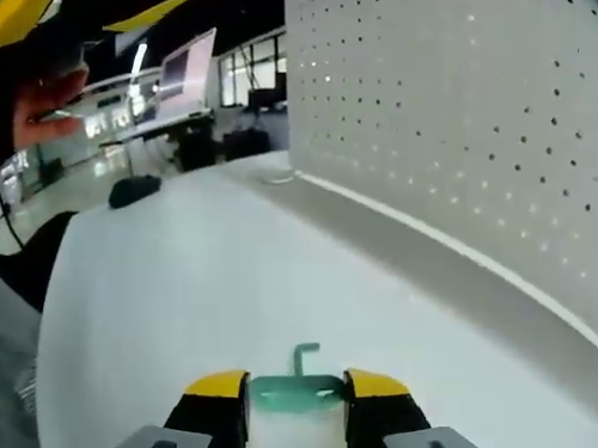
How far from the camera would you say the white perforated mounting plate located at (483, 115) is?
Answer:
15.9 centimeters
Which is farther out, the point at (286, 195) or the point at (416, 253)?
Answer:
the point at (286, 195)
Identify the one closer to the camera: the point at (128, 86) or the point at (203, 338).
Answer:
the point at (203, 338)
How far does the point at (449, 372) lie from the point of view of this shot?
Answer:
11.1 centimeters
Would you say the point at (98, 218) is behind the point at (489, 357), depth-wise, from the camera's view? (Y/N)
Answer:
Y
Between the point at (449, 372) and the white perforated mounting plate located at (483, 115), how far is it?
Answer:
20.0 centimeters
